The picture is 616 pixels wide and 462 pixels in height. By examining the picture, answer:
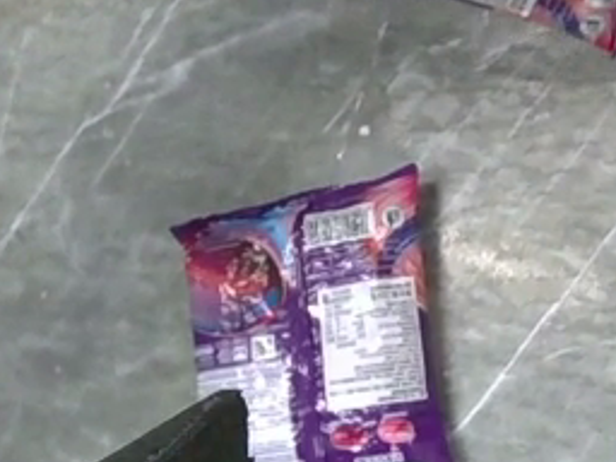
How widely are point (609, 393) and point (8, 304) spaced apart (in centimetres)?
34.8

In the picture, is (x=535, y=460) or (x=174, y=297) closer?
(x=535, y=460)

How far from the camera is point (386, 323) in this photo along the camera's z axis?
0.45 metres

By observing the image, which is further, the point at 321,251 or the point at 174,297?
the point at 174,297

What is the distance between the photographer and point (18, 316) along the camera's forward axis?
573 mm

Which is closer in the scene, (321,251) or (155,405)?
(321,251)

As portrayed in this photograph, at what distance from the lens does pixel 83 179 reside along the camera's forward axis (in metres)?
0.57

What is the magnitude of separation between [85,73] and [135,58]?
0.03m

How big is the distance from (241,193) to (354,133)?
7.1 centimetres

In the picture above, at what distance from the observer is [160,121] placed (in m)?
0.56

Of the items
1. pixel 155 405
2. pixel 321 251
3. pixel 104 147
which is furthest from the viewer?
pixel 104 147

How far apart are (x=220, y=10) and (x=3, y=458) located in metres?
0.28

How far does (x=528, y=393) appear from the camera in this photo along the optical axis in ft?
1.45

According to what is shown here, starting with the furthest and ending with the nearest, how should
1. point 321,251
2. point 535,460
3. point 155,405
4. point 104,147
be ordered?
point 104,147
point 155,405
point 321,251
point 535,460

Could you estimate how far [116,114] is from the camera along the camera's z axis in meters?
0.57

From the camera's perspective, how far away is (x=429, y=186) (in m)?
0.49

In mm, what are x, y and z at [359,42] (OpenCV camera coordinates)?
(29, -101, 521)

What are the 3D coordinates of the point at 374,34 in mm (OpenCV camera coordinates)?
(37, -105, 518)

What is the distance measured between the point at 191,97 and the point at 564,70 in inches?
8.31

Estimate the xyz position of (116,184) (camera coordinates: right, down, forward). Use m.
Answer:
(-0.106, -0.025, 0.564)

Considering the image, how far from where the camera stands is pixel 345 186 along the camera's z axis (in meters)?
0.48

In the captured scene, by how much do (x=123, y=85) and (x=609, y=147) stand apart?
0.931 feet

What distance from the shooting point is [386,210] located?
0.46m
